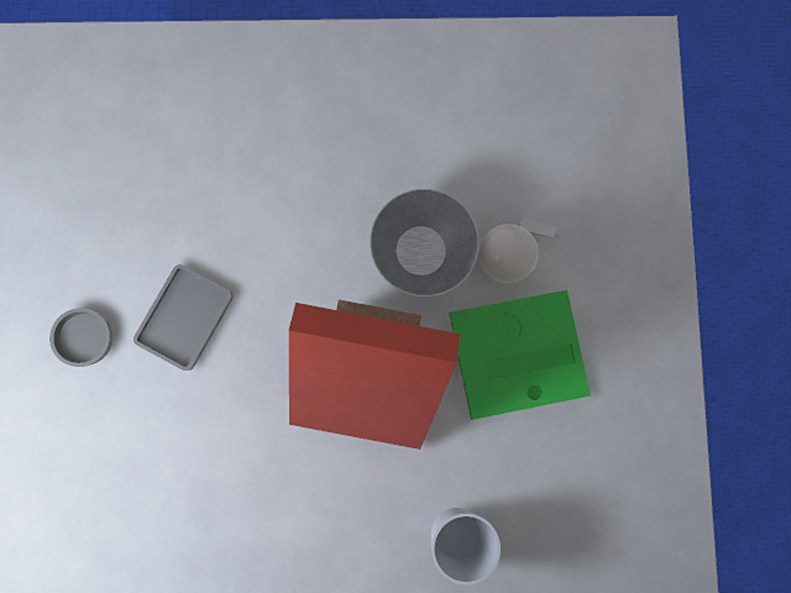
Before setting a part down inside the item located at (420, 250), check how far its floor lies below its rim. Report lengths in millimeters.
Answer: 56 mm
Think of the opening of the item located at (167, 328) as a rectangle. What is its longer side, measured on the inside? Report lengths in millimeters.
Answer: 94 mm
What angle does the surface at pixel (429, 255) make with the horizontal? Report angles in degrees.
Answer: 0°
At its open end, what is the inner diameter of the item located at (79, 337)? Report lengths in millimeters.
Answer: 57 mm
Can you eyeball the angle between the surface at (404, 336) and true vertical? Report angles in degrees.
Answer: 66°
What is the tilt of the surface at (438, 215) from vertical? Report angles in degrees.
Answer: 32°
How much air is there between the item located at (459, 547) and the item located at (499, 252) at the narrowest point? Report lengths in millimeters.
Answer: 254 mm
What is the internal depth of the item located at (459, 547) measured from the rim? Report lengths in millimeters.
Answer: 82 mm
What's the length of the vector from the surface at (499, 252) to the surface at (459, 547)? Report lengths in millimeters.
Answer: 333 mm
